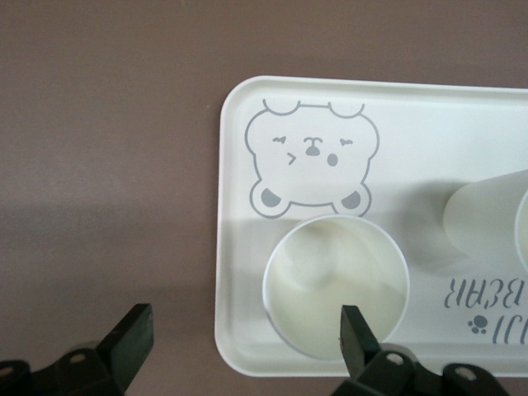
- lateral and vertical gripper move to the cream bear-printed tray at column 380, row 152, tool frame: 0.099 m to the right, 0.093 m up
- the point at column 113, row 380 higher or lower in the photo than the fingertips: Lower
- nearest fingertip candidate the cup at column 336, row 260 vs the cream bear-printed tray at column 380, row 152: The cup
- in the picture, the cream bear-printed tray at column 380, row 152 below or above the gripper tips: Above
